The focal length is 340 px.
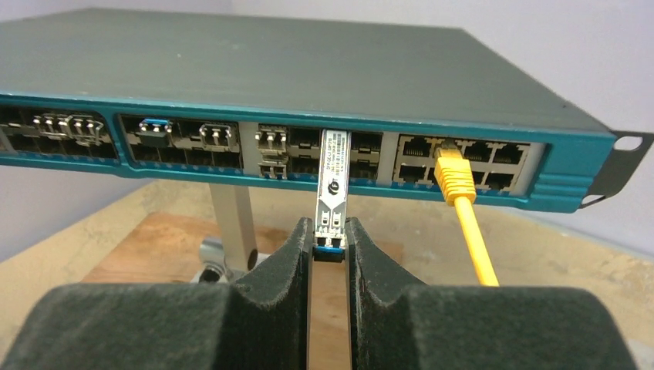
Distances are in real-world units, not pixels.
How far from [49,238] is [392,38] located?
2.130 ft

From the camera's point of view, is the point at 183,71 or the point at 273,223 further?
the point at 273,223

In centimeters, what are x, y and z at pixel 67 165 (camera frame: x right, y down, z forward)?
(-14.0, -1.3, 17.4)

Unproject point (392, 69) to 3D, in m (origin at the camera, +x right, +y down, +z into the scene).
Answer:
(0.036, -0.074, 0.206)

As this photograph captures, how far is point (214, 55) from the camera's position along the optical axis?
0.22 meters

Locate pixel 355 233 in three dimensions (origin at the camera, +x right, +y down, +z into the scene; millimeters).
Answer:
(9, 17, 130)

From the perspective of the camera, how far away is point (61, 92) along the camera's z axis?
0.515 feet

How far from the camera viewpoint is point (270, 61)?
21.4 centimetres

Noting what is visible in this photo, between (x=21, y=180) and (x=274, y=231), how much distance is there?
426mm

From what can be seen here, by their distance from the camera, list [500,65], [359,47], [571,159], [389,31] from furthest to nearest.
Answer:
[389,31] → [359,47] → [500,65] → [571,159]

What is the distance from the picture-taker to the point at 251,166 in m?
0.17

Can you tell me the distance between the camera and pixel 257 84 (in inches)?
6.92

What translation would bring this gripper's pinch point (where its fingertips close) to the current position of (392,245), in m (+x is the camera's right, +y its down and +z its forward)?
(0.085, 0.053, 0.328)

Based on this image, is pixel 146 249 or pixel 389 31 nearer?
pixel 389 31

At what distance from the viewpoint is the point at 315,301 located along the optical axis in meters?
0.41

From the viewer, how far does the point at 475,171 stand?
0.15 metres

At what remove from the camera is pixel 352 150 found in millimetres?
154

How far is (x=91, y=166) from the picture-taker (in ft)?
0.57

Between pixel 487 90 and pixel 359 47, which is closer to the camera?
pixel 487 90

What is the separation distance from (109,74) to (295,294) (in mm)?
171

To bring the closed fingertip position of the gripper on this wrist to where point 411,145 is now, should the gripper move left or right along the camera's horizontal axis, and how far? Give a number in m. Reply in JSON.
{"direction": "right", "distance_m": 0.038}

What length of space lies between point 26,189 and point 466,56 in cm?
68.5

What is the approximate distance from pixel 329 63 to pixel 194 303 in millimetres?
201

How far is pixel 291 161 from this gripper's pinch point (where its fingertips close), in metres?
0.05

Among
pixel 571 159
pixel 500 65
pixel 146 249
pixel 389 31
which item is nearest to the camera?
pixel 571 159

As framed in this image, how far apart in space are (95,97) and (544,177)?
0.686 feet

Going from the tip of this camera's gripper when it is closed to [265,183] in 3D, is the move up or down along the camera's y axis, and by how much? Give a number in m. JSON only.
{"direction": "up", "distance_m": 0.029}
